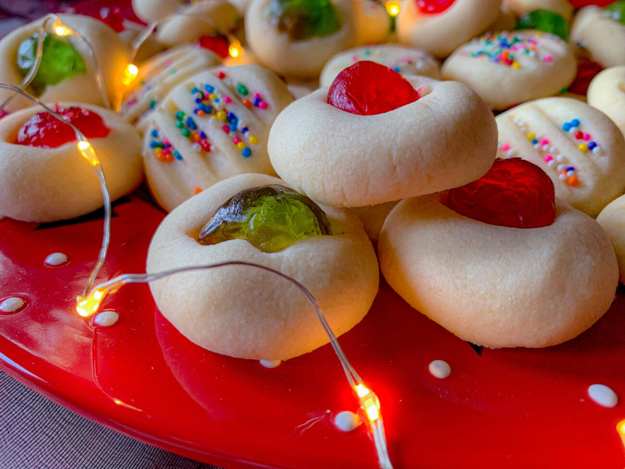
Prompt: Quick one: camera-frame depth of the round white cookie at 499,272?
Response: About 10.9 cm.

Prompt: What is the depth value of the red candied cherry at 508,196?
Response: About 11.6 cm.

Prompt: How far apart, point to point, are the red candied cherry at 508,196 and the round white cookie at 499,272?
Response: About 1.6 cm.

